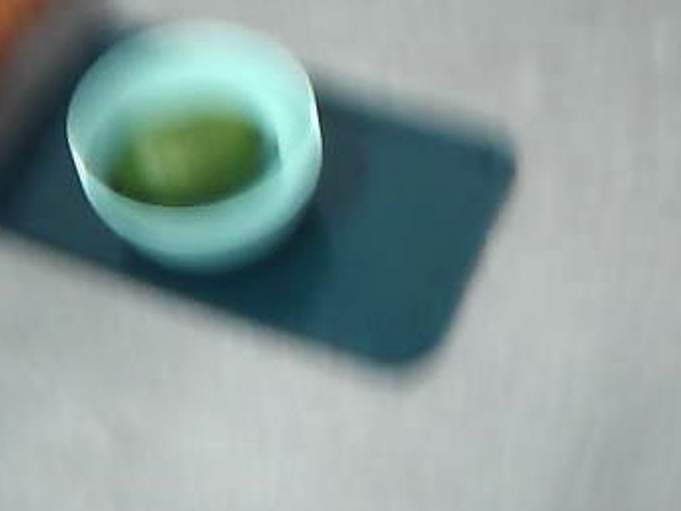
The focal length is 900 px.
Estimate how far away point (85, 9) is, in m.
0.563
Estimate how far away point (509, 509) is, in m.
0.406
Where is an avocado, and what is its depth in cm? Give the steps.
Pixel: (185, 159)
Opposite edges: (115, 158), (269, 158)
Size in pixels = 269 - 115 = 154 px
Actual size ≈ 7.5 cm
Distance from the camera = focal length · actual size / size in pixels = 900 · 7.5 / 154 = 43.8 cm
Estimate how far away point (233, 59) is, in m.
0.455
